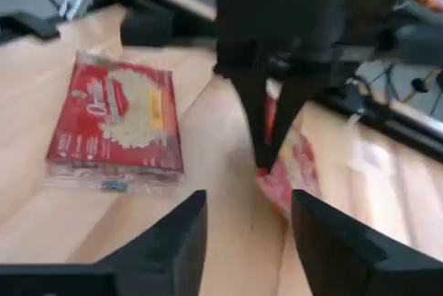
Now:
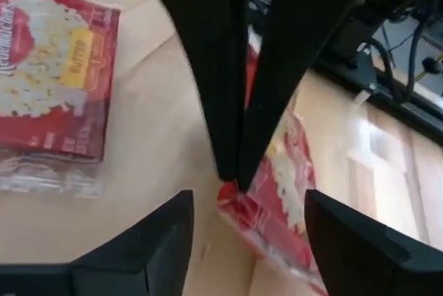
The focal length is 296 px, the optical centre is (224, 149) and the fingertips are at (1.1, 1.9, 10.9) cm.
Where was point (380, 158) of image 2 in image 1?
[371, 165]
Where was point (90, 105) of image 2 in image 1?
[169, 138]
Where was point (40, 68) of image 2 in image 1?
[137, 117]
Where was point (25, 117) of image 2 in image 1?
[136, 148]
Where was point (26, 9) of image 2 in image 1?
[118, 79]
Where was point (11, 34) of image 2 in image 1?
[115, 96]
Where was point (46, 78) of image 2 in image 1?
[141, 123]
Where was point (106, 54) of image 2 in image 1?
[170, 104]
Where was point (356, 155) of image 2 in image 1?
[351, 163]
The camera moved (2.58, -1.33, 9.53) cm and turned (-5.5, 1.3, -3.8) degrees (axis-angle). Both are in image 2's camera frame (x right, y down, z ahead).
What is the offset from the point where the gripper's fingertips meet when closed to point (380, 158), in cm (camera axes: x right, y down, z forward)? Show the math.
Match in image 1: (371, 165)
Lens distortion: small
Without the rotation = (371, 165) rotated by (5.5, -1.3, 3.8) degrees = (362, 146)
Shift in x = 362 - 380 = -18 px
Pixels from centre = 362 - 224 = 138 px
Depth = (focal length * move right - pixels from centre * move ahead) / shift = (296 * 2.58 - 138 * 9.53) / (-18) = (763.68 - 1315.14) / (-18) = -551.46 / (-18) = 30.6 cm
Right of the camera = (x - centre x) * depth / focal length = (380 - 224) * 30.6 / 296 = 16.1 cm
Down from the camera = (y - centre y) * depth / focal length = (158 - 149) * 30.6 / 296 = 0.9 cm
Offset = (right, down, depth) - fingertips = (16.1, 0.9, 30.6) - (1.1, 1.9, 10.9) = (15.0, -1.0, 19.7) cm
Would the fingertips close on that exact spot? no
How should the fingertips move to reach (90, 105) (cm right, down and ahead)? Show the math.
Match in image 1: (169, 138)
Lens distortion: small
Without the rotation = (169, 138) rotated by (5.5, -1.3, 3.8) degrees = (163, 105)
Shift in x = 163 - 90 = 73 px
Pixels from centre = 163 - 224 = -61 px
Depth = (focal length * move right - pixels from centre * move ahead) / shift = (296 * 2.58 - (-61) * 9.53) / 73 = (763.68 - (-581.33)) / 73 = 1345.01 / 73 = 18.4 cm
Right of the camera = (x - centre x) * depth / focal length = (90 - 224) * 18.4 / 296 = -8.3 cm
Down from the camera = (y - centre y) * depth / focal length = (105 - 149) * 18.4 / 296 = -2.7 cm
Offset = (right, down, depth) - fingertips = (-8.3, -2.7, 18.4) - (1.1, 1.9, 10.9) = (-9.4, -4.6, 7.5) cm
Would the fingertips close on that exact spot? no
